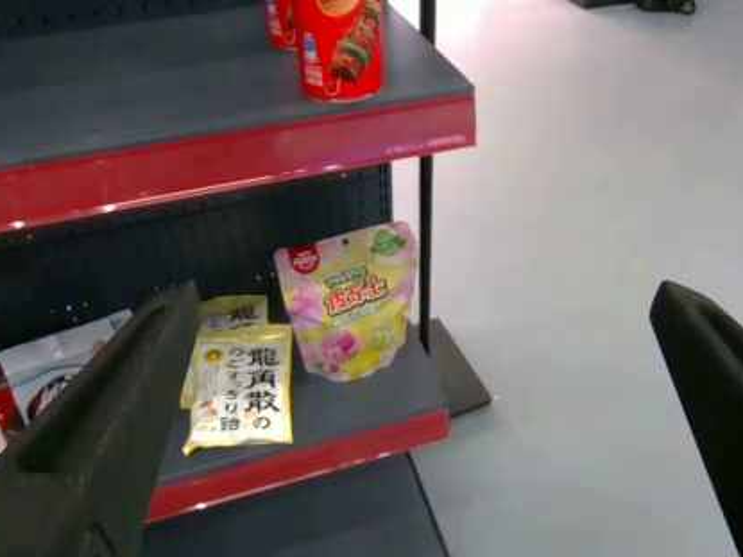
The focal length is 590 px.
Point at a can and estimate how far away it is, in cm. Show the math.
Location: (326, 79)
Endpoints: (298, 51), (382, 51)
Span in pixels = 382 - 298 = 84 px
Physical span: about 6.3 cm
Distance from the camera = focal length * physical span / span in pixels = 590 * 6.3 / 84 = 44.2 cm
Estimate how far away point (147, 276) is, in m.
0.865
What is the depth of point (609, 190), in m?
2.174
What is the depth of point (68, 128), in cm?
44.4
